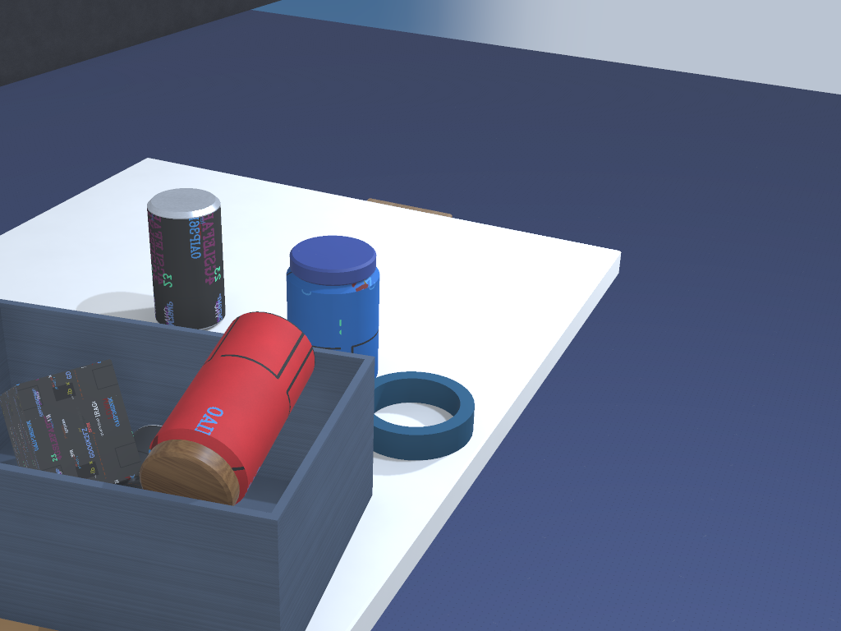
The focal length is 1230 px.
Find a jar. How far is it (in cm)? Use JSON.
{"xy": [231, 412], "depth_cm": 75.1}
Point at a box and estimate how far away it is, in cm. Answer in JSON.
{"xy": [72, 425], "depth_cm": 80.4}
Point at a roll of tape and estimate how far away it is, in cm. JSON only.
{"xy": [422, 436], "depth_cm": 96.3}
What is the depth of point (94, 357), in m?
0.930
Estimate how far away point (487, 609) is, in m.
2.074
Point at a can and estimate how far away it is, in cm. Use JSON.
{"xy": [186, 258], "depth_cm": 110.9}
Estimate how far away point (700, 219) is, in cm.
362.2
